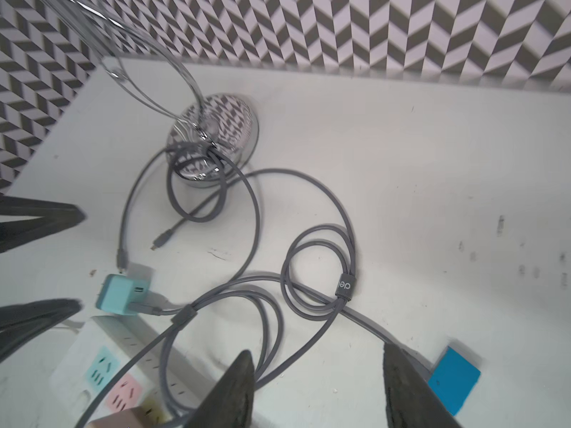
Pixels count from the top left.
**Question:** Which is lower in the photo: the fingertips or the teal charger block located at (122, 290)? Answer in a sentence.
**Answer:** The fingertips are lower in the photo.

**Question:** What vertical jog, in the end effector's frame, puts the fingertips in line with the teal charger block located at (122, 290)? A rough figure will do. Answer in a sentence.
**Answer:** Shift 11 cm down.

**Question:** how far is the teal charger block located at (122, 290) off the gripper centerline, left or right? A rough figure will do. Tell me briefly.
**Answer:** 22 cm to the left, more or less.

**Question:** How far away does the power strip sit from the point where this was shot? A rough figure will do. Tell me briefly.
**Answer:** About 26 cm.

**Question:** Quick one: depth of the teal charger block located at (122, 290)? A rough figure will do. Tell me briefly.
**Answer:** Roughly 29 cm from the viewpoint.

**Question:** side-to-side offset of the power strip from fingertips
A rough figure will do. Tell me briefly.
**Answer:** For the power strip: 22 cm to the left.

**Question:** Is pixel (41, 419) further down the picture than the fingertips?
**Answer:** Yes.

